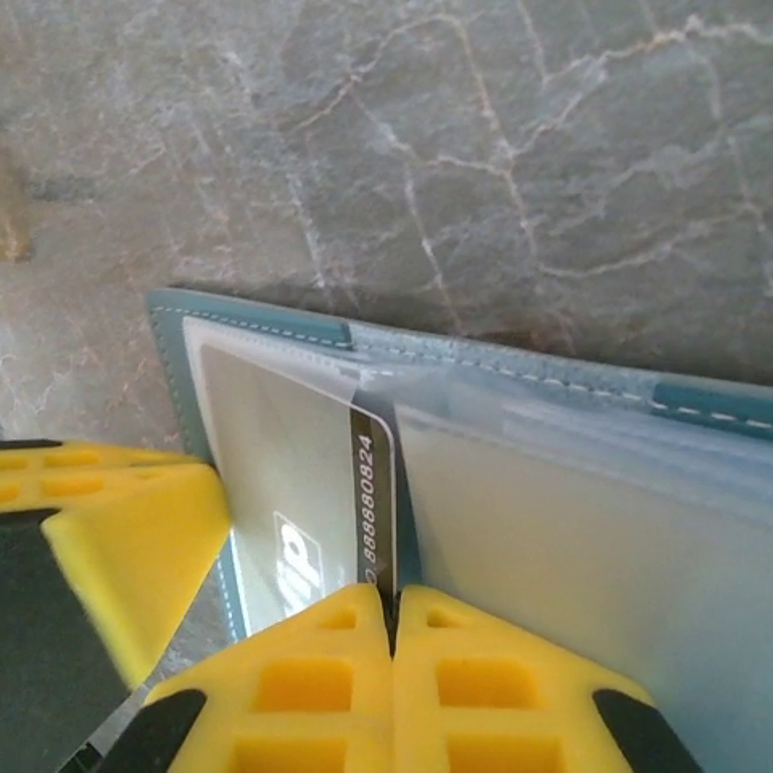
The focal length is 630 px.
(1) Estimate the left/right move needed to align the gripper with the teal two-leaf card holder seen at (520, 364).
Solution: Roughly 1.5 cm right for the teal two-leaf card holder seen at (520, 364).
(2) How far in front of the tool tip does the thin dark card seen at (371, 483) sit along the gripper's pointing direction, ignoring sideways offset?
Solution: About 0.9 cm along the axis.
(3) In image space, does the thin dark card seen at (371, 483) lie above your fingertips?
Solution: Yes.
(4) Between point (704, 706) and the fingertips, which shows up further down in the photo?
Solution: In the photo, point (704, 706) appears further down.
